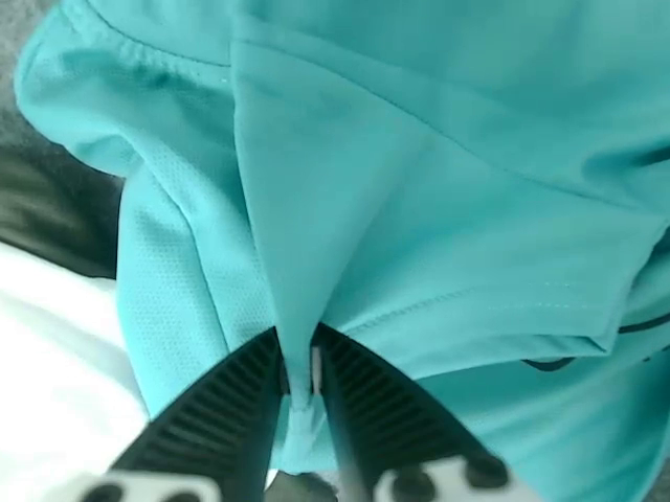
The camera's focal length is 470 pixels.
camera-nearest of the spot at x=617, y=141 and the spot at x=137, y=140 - the spot at x=137, y=140
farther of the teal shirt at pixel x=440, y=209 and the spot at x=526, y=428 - the spot at x=526, y=428
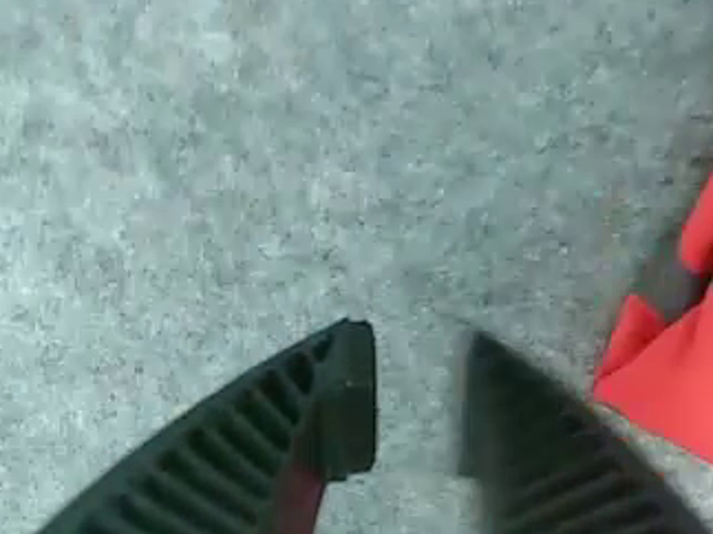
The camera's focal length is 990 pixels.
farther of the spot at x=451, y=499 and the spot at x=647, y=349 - the spot at x=451, y=499
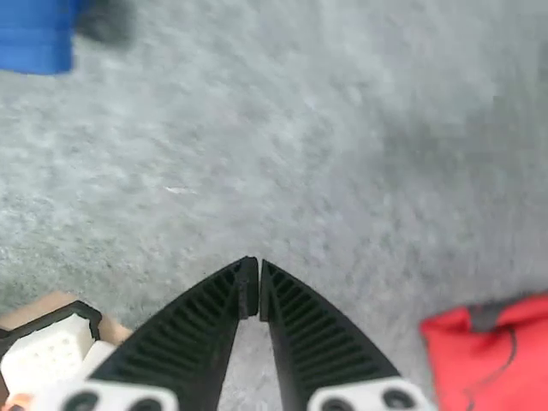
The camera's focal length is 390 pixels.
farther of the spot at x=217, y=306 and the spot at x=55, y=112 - the spot at x=55, y=112
